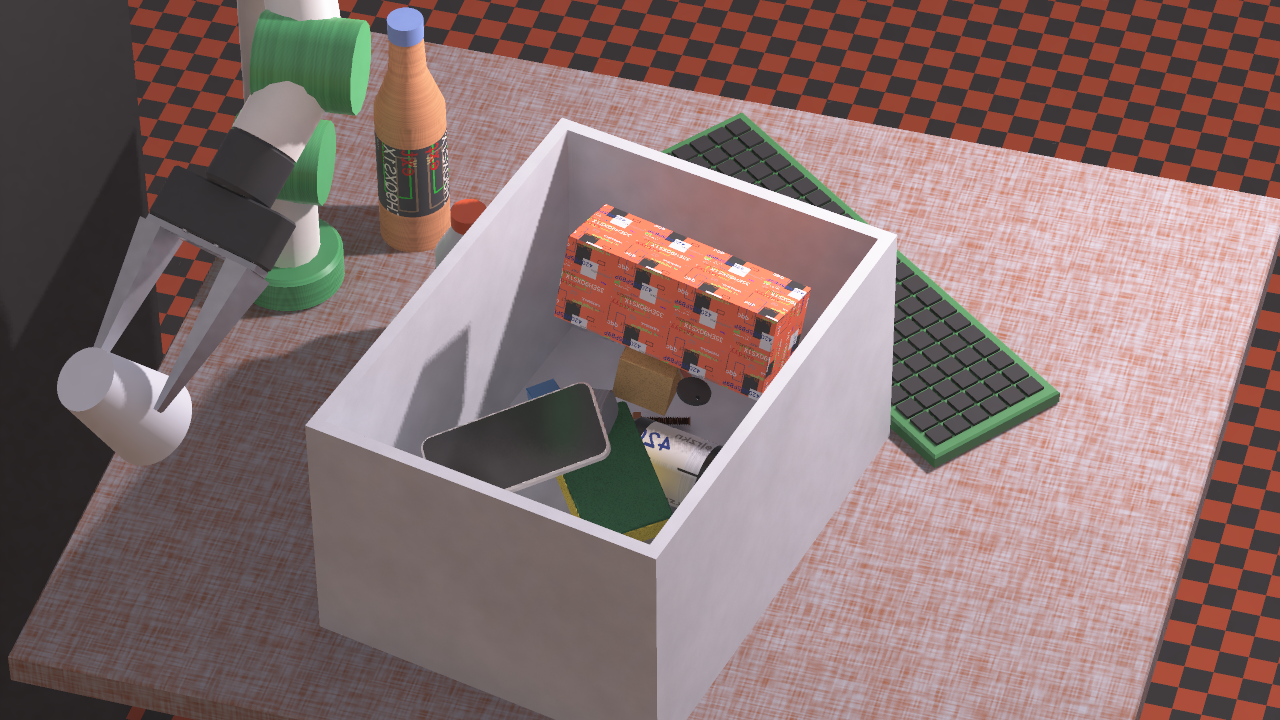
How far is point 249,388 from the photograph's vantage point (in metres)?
4.185

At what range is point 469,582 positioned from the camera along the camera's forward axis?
386.1cm

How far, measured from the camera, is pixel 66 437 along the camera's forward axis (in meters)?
4.657

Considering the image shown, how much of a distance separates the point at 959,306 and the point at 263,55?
756 mm

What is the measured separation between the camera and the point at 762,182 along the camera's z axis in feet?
14.237

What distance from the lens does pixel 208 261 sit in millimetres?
5483

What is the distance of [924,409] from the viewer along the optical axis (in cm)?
414.2

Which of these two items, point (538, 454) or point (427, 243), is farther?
point (427, 243)

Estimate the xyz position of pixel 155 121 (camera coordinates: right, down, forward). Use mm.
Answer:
(-537, -264, 5649)

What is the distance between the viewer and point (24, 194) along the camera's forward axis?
14.495 feet

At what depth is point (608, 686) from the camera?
385.8 centimetres

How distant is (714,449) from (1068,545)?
292mm

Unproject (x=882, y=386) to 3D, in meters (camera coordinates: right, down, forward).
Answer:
(0.194, 0.021, 4.081)

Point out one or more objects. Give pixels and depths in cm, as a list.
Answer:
- bottle (411,142): 421.9 cm
- key (692,389): 395.3 cm

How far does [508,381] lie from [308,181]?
0.231 meters

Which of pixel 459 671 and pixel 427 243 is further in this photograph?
pixel 427 243

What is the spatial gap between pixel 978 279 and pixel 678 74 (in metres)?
1.469

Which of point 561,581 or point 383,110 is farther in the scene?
point 383,110
